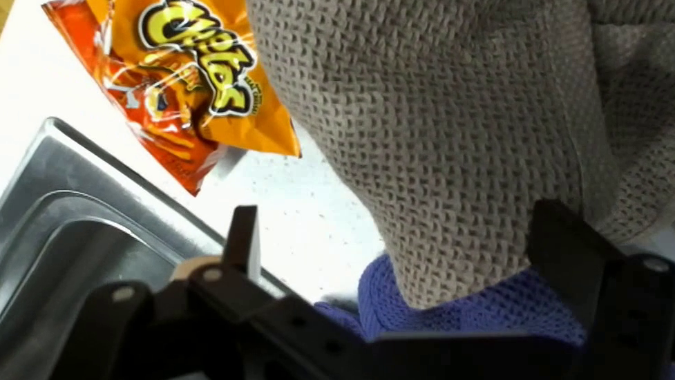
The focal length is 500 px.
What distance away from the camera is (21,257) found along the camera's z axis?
363 millimetres

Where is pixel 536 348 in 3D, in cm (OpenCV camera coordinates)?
(3.5, 2.8, 9.4)

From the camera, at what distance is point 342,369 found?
0.080 m

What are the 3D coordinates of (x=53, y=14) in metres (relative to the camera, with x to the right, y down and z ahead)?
(-0.139, -0.086, 0.234)

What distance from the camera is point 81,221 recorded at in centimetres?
34.1

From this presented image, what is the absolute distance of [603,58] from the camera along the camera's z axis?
0.195 metres

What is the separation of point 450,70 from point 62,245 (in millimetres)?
320

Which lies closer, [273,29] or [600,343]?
[600,343]

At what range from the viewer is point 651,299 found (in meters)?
0.099

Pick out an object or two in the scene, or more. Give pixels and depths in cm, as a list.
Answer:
- brown waffle-weave towel (428, 101): 17.3 cm
- sink (61, 161): 30.2 cm

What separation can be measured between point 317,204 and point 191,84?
0.348ft

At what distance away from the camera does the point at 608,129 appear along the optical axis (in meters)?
0.205

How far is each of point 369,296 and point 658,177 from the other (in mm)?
145

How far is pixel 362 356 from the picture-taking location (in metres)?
0.083

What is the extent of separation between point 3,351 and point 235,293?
0.539 m

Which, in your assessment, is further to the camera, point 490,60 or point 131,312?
point 490,60

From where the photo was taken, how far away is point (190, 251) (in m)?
0.324

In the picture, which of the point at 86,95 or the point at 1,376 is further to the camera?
the point at 1,376
